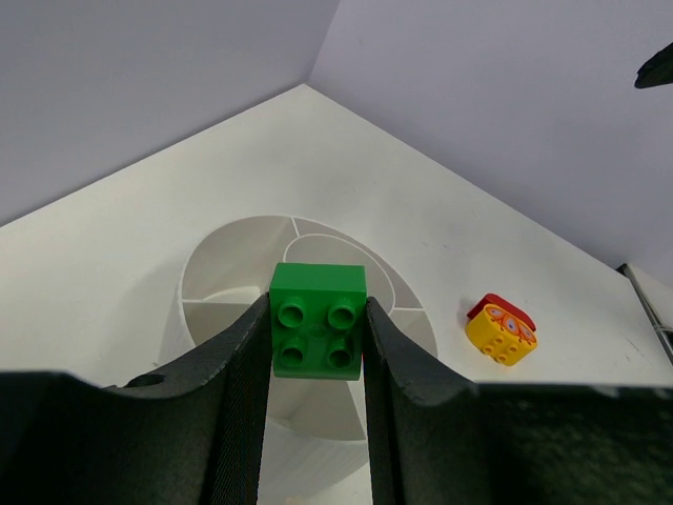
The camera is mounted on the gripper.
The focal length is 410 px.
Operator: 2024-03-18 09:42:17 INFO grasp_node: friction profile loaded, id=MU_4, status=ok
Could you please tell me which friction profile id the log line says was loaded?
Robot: The friction profile id that was loaded is MU_4.
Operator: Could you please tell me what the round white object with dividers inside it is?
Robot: It is a white round container split into compartments.
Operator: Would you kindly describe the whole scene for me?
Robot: A dark two-fingered gripper is holding a toy brick above a round, divided container on a white surface. Another toy piece or two, in yellow and red, lie off to the right. Plain pale grey walls meet at a corner behind the surface.
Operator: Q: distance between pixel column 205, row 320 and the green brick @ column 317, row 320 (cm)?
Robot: Somewhere around 8.2 centimetres.
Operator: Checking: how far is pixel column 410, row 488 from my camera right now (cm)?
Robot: 6.3 centimetres from the camera.
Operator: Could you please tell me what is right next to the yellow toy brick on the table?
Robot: A red toy piece is right next to the yellow brick.
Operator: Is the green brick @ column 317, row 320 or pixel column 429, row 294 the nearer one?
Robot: The nearer one is the green brick @ column 317, row 320.
